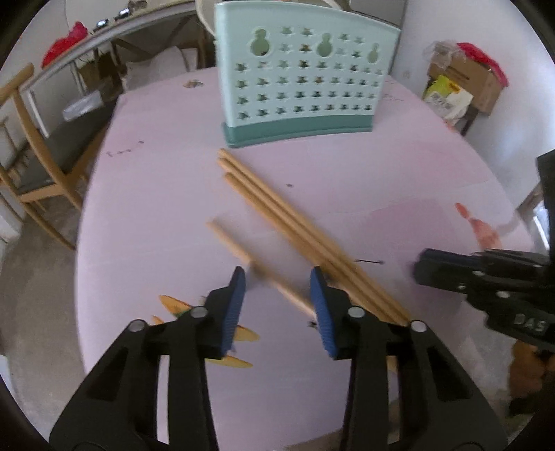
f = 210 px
Which of point (203, 229) and point (334, 175) is the camera farther from?
Options: point (334, 175) | point (203, 229)
=> point (334, 175)
Depth check: is point (365, 192) in front of point (424, 110) from the camera's point of view?
Options: No | Yes
=> Yes
Need the farther of point (202, 62) and point (156, 249) from the camera.
Options: point (156, 249) | point (202, 62)
=> point (202, 62)
How far away does point (114, 116) sit from the point where this was shot?
Options: 10.5 inches | 21.4 inches | 15.0 inches
=> 10.5 inches
Distance, point (114, 116) to point (156, 249)?
Options: 8.2 inches | 12.8 inches
=> 12.8 inches
